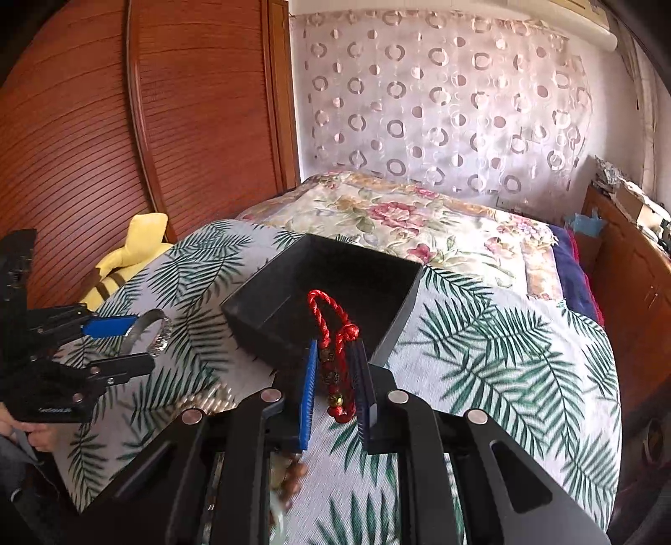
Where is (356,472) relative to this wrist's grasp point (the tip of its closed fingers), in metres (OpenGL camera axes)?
(0.014, -0.093, -0.013)

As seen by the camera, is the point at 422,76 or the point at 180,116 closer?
the point at 180,116

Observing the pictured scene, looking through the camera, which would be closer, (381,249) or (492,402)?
(492,402)

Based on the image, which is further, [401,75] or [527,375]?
[401,75]

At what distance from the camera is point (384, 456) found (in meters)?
0.15

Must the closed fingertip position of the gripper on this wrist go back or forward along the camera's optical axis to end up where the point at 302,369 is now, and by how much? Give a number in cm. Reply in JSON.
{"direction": "back", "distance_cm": 3.9}

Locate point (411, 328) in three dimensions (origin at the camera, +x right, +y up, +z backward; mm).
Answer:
(73, -44, -237)

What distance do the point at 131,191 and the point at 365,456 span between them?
3.180ft

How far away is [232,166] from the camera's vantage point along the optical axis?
100.7cm

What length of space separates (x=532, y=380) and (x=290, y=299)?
260 mm

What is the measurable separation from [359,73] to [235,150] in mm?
1302

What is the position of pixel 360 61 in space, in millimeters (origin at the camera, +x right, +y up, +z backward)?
(202, 1683, -1421)

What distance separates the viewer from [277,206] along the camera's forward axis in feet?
3.47

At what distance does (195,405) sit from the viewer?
0.17 meters

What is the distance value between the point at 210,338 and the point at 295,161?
2.26 m

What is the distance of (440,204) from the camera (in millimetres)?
1145

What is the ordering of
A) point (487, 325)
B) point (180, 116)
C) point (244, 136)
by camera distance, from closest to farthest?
point (487, 325)
point (180, 116)
point (244, 136)

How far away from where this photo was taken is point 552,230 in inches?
36.41

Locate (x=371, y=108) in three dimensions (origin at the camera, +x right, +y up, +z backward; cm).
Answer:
(28.9, 134.4, -165.2)

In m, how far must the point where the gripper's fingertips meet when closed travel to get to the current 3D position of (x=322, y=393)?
0.07

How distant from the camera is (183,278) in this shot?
12.63 inches

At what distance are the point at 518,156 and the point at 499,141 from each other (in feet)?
0.59

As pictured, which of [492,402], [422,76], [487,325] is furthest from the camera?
[422,76]

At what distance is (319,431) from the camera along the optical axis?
16.8 cm

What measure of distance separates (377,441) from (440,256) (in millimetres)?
827

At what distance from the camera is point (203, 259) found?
1.161 ft

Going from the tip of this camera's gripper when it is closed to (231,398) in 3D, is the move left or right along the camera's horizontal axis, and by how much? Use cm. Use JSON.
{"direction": "left", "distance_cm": 8.7}
